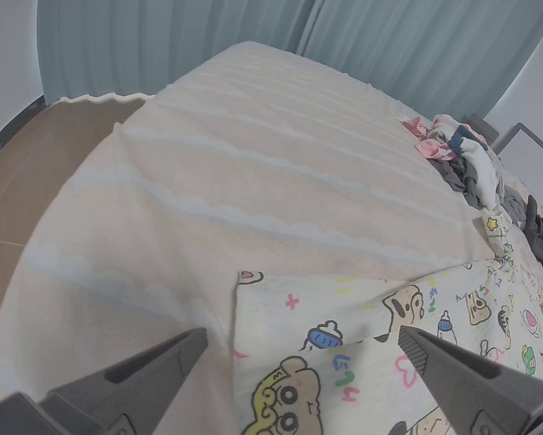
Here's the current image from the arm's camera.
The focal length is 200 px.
- quick check: the point at (201, 405) or the point at (405, 272) closer to cam?
a: the point at (201, 405)
b: the point at (405, 272)
- a: the point at (201, 405)
- quick check: the point at (241, 301) or the point at (199, 196) closer to cam?
a: the point at (241, 301)
b: the point at (199, 196)
- a: the point at (241, 301)
- quick check: the point at (451, 140) or the point at (265, 396) closer to cam?
a: the point at (451, 140)
b: the point at (265, 396)
- b: the point at (265, 396)
- Can you tell how far the point at (349, 193) is from the camera?
a: 58.4 cm
b: 34.1 cm
c: 19.9 cm
d: 11.7 cm
- c: 19.9 cm
- What's the spatial distance between the point at (201, 405) and the point at (265, 396)?
a: 5.7 cm
b: 1.5 cm
c: 3.0 cm
- c: 3.0 cm
